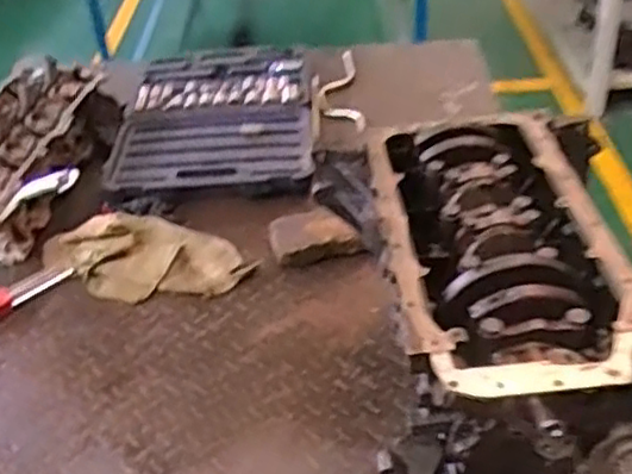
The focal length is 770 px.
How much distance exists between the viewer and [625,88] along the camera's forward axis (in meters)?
2.710

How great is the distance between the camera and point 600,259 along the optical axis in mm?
760

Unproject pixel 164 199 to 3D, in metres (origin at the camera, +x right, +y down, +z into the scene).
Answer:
(-0.259, -0.064, 1.314)

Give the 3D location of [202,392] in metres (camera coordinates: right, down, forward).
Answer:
(-0.150, 0.206, 1.017)

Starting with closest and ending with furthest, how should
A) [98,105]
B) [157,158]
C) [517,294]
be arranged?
[517,294] < [157,158] < [98,105]

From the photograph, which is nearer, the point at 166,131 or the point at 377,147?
the point at 377,147

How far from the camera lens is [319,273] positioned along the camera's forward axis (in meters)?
1.189

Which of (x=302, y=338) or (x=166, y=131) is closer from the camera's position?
(x=302, y=338)

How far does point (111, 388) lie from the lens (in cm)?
102.9

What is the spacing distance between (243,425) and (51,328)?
344 mm

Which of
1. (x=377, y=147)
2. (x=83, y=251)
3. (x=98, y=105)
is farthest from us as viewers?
(x=98, y=105)

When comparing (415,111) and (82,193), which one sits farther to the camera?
(415,111)

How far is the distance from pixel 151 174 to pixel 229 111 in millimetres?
253

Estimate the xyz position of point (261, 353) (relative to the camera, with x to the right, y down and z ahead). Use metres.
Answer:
(-0.076, 0.161, 1.062)

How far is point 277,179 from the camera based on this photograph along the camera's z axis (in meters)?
1.348

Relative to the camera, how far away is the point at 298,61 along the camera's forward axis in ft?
5.445

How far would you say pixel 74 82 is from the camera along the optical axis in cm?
148.3

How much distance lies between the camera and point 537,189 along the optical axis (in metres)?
0.916

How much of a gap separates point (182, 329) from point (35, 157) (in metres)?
0.419

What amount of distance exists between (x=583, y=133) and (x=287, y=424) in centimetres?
54.3

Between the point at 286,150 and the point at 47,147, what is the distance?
0.413 metres

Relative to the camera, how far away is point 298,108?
1534 mm

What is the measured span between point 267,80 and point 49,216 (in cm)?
55.4
